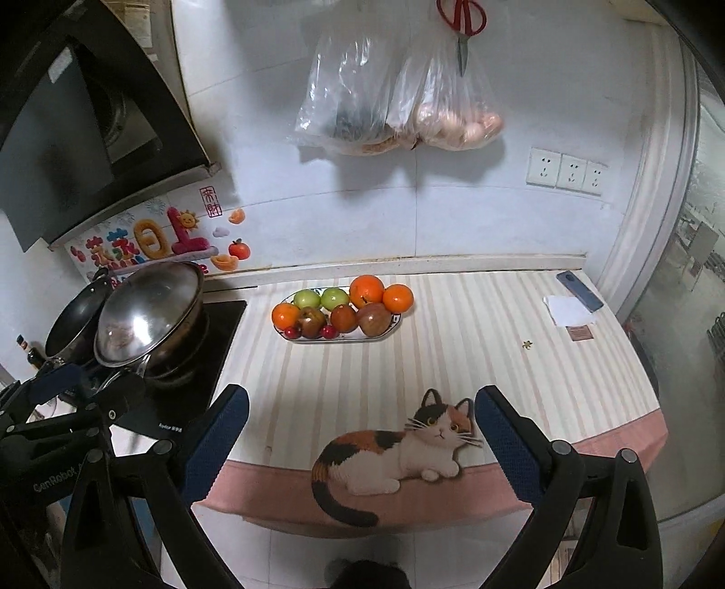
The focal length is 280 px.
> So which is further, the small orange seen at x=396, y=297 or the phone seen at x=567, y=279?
The phone.
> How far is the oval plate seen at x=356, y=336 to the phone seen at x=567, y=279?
Approximately 60.8 cm.
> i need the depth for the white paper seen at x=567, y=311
Approximately 55.2 cm.
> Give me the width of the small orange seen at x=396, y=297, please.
Approximately 6.1 cm.
